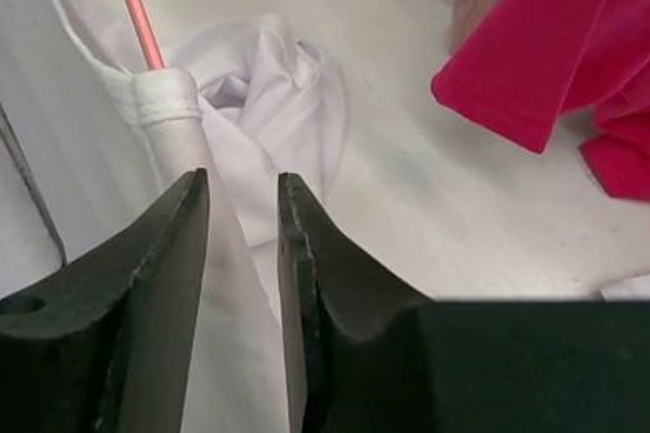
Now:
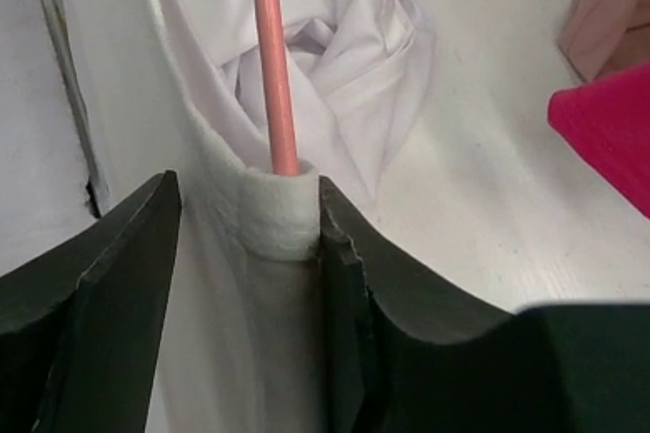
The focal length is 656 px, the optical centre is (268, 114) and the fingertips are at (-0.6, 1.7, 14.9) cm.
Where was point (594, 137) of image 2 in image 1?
[468, 95]
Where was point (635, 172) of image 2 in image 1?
[508, 113]
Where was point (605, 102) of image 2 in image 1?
[466, 62]
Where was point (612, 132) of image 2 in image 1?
[478, 85]
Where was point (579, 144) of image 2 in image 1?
[462, 107]
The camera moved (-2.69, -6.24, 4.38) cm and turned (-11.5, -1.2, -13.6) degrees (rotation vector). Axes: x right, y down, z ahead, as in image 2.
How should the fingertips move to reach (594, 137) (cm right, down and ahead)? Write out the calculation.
In image 1: (468, 95)
Lens distortion: small
Without the rotation = (468, 95) rotated by (11.5, 1.2, 13.6) degrees = (502, 13)
Disparity in y = 13 − 137 = -124 px
Pixels from centre = 13 − 114 = -101 px
Depth = (focal length × move down − pixels from centre × move ahead) ÷ disparity = (656 × (-6.24) − (-101) × 4.38) ÷ (-124) = (-4093.44 − (-442.38)) ÷ (-124) = -3651.06 ÷ (-124) = 29.4 cm
Right of the camera = (x − centre x) × depth ÷ focal length = (594 − 268) × 29.4 ÷ 656 = 14.6 cm
Down from the camera = (y − centre y) × depth ÷ focal length = (137 − 114) × 29.4 ÷ 656 = 1.0 cm
Offset = (right, down, depth) − fingertips = (14.6, 1.0, 29.4) − (-0.6, 1.7, 14.9) = (15.2, -0.7, 14.5) cm
Between the fingers? no
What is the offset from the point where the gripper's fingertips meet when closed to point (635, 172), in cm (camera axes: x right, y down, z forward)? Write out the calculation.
In image 1: (508, 113)
Lens distortion: small
Without the rotation = (508, 113) rotated by (11.5, 1.2, 13.6) degrees = (536, 40)
Disparity in y = 40 − 172 = -132 px
Pixels from centre = 40 − 114 = -74 px
Depth = (focal length × move down − pixels from centre × move ahead) ÷ disparity = (656 × (-6.24) − (-74) × 4.38) ÷ (-132) = (-4093.44 − (-324.12)) ÷ (-132) = -3769.32 ÷ (-132) = 28.6 cm
Right of the camera ≈ 16.2 cm
Down from the camera ≈ 2.5 cm
Offset = (right, down, depth) − fingertips = (16.2, 2.5, 28.6) − (-0.6, 1.7, 14.9) = (16.8, 0.8, 13.7) cm
Between the fingers? no
